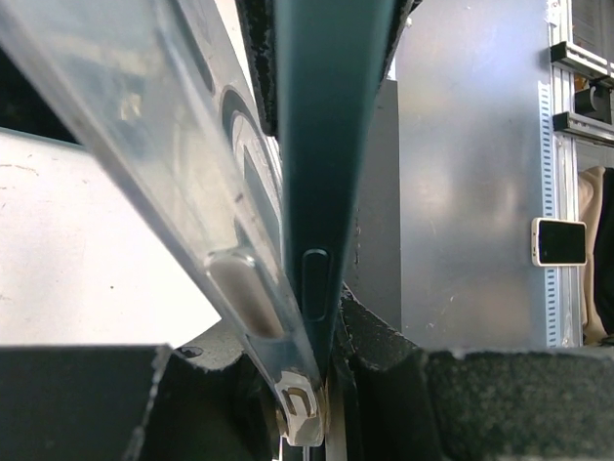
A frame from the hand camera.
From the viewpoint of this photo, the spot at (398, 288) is 0.468 m away.
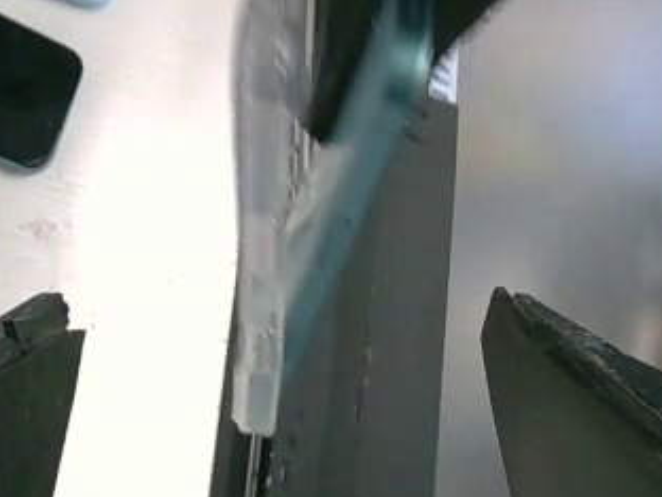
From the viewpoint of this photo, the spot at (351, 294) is 0.522 m away.
